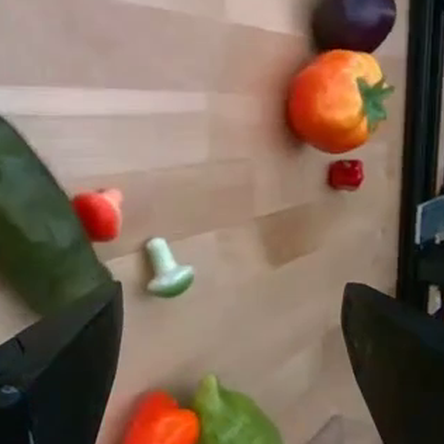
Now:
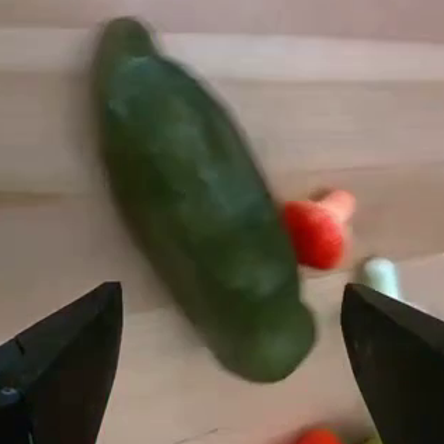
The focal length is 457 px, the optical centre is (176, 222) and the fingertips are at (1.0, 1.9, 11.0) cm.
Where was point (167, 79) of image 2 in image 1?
out of view
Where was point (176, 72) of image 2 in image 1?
out of view
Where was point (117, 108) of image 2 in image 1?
out of view
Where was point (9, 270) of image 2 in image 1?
out of view
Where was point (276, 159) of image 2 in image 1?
[60, 169]
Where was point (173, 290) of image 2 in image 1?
[1, 270]
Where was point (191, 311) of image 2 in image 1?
[18, 284]
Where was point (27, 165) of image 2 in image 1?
out of view
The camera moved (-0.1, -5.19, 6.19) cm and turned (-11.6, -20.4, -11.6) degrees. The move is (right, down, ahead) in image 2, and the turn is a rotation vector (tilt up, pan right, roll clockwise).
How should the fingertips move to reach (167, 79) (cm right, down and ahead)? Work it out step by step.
Same point in image 1: out of view, so can't triangulate
Depth ≈ 11.4 cm
Right of the camera = (x − centre x) × depth ÷ focal length = (167 − 176) × 11.4 ÷ 457 = -0.2 cm
Down from the camera = (y − centre y) × depth ÷ focal length = (79 − 222) × 11.4 ÷ 457 = -3.6 cm
Offset = (right, down, depth) − fingertips = (-0.2, -3.6, 11.4) − (1.0, 1.9, 11.0) = (-1.2, -5.5, 0.4) cm
If I closed now, would that point be between the fingertips? no
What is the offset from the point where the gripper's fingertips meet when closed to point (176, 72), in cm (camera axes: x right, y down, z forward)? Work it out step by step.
Same point in image 1: out of view, so can't triangulate
Depth ≈ 11.6 cm
Right of the camera = (x − centre x) × depth ÷ focal length = (176 − 176) × 11.6 ÷ 457 = 0.0 cm
Down from the camera = (y − centre y) × depth ÷ focal length = (72 − 222) × 11.6 ÷ 457 = -3.8 cm
Offset = (right, down, depth) − fingertips = (0.0, -3.8, 11.6) − (1.0, 1.9, 11.0) = (-1.0, -5.7, 0.6) cm
If I closed now, would that point be between the fingertips? no
